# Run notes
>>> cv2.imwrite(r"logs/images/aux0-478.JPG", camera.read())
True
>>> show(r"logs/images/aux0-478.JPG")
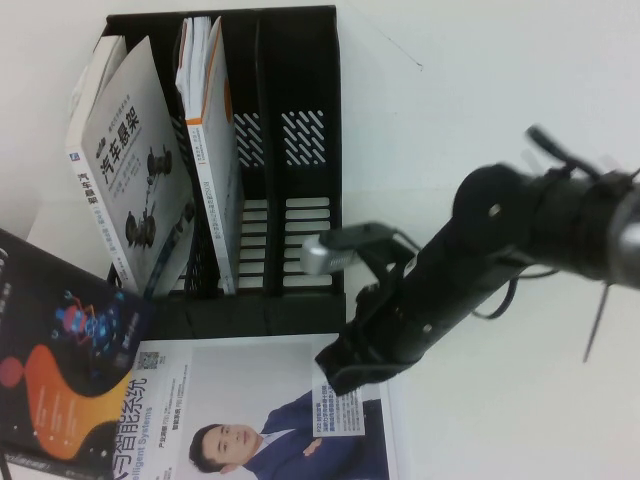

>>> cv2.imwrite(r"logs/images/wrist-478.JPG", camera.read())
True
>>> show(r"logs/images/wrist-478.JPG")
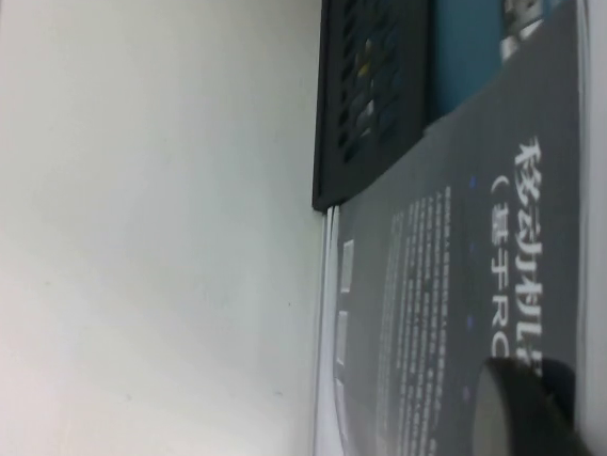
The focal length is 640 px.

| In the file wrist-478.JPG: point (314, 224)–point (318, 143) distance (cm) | 5.1 |
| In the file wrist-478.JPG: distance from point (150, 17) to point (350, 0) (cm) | 12.0 |
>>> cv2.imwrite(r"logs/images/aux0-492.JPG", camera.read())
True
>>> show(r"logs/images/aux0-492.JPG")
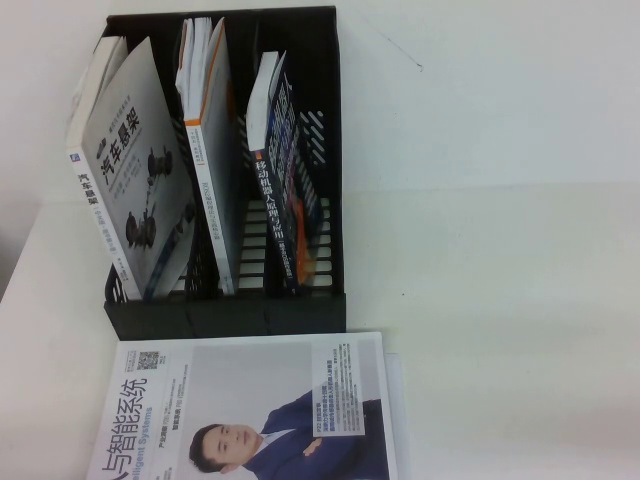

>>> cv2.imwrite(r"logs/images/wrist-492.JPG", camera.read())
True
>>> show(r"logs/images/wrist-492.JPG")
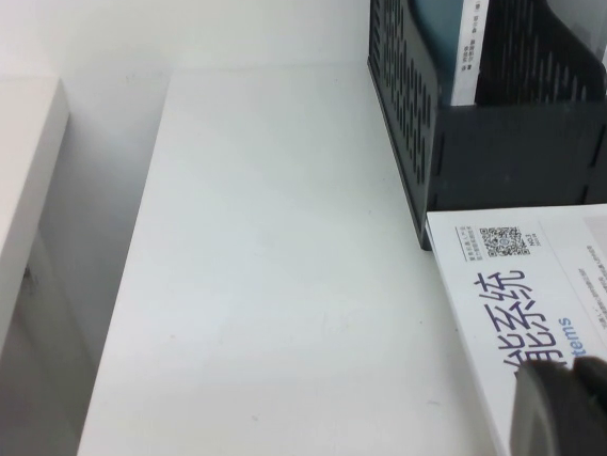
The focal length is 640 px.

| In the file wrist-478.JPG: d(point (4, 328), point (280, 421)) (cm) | 15.7 |
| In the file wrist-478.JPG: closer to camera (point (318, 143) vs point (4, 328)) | point (4, 328) |
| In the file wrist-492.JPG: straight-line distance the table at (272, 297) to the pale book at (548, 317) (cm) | 14.5 |
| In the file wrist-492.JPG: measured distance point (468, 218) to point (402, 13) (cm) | 15.5 |
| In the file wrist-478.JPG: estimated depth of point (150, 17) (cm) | 39.1 |
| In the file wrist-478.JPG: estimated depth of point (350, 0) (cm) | 39.3 |
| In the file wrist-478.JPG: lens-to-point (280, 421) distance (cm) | 37.5 |
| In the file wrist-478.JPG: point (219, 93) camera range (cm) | 40.1 |
